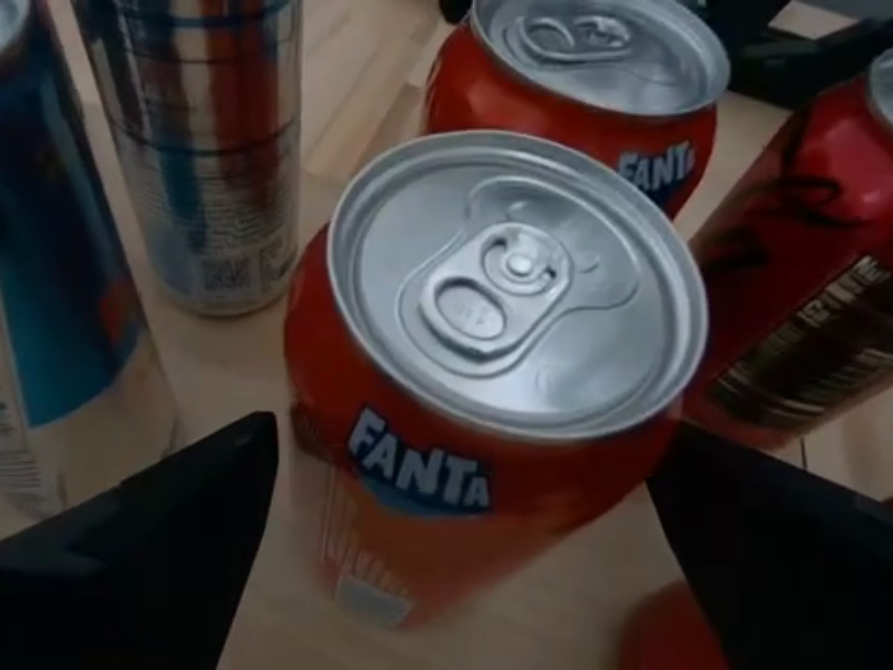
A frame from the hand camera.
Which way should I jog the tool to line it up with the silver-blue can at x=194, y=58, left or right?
Hmm, left.
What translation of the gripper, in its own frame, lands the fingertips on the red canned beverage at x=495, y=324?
That's 0.1 cm right, 3.0 cm up and 2.0 cm back.
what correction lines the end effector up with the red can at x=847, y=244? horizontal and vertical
Shift it 8.4 cm right and 3.1 cm up.
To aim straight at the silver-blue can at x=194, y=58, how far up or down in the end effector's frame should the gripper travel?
Nudge it 6.9 cm up.
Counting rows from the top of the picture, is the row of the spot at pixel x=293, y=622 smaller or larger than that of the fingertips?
The row number is larger for the spot at pixel x=293, y=622.
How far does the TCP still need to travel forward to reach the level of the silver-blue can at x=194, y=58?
The silver-blue can at x=194, y=58 is 5.4 cm ahead.
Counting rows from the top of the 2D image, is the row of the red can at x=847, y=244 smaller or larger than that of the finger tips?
The row number is smaller for the red can at x=847, y=244.
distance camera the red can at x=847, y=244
Roughly 12.9 cm.
